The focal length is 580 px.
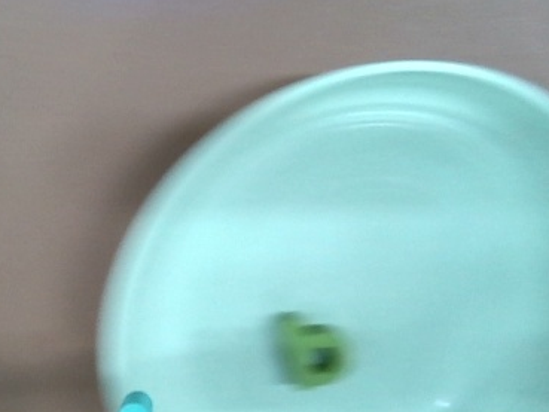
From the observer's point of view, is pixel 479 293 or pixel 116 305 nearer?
pixel 116 305

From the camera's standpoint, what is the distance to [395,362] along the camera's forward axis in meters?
0.239

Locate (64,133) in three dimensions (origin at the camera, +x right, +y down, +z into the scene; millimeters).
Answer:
(-71, -25, 192)

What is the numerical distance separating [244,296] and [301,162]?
0.176ft

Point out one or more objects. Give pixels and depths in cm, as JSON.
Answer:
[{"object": "dark green letter", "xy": [313, 348], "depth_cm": 22.5}]

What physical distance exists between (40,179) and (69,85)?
1.31 inches

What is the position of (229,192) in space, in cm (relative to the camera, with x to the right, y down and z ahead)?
(-1.6, -0.4, 20.1)

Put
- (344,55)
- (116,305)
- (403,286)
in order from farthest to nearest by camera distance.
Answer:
1. (403,286)
2. (344,55)
3. (116,305)

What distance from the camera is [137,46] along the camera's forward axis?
19.2 cm

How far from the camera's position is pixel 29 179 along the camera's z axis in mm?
192

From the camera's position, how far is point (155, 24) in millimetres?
192

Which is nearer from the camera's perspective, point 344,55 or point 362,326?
point 344,55

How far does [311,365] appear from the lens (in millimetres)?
228

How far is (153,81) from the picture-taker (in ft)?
0.641

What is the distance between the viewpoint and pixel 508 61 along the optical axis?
0.224m

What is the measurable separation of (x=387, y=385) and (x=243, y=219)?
0.098m

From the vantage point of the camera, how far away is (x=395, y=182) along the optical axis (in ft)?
0.718

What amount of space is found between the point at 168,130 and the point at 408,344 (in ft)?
0.422
